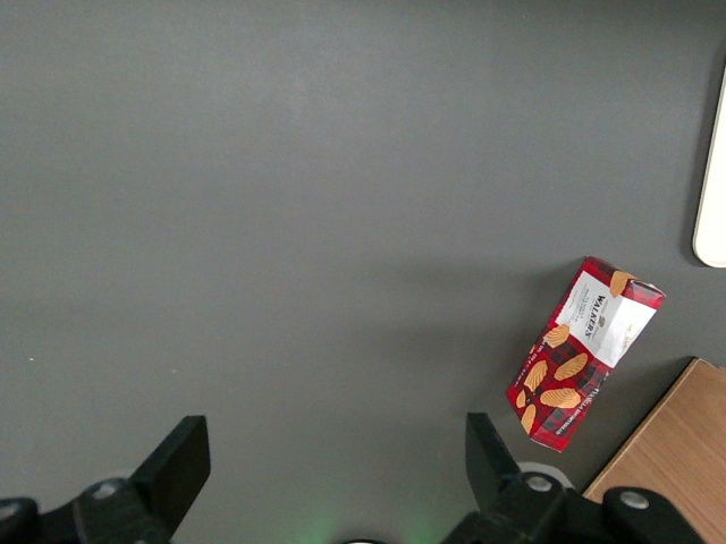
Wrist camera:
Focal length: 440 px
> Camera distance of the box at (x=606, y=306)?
47.6 cm
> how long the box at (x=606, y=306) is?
21.1 cm
